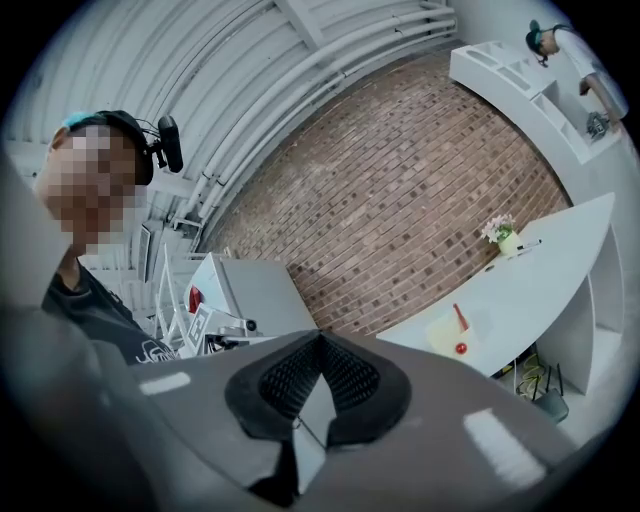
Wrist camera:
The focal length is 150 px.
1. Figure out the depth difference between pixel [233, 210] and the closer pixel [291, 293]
The gap is 56.7 cm.
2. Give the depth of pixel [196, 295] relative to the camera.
It's roughly 62.8 cm from the lens.
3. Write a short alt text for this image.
Fisheye view over a dark gripper of two people, white furniture and a brick surface.
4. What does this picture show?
A fisheye view from a gripper shows a room with a brick surface, white furniture and two people wearing caps with devices attached.
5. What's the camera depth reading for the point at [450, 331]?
About 42.1 cm from the camera.
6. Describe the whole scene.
A wide fisheye view looks past a dark gripper into a room with a brick surface and white pipes along a ribbed white surface. A white table on the right holds a small pot of flowers and a few small items, including something red on a pale yellow piece. One person in a dark shirt and a cap is close by on the left, and another in a light top reaches into a white shelf unit at the upper right.
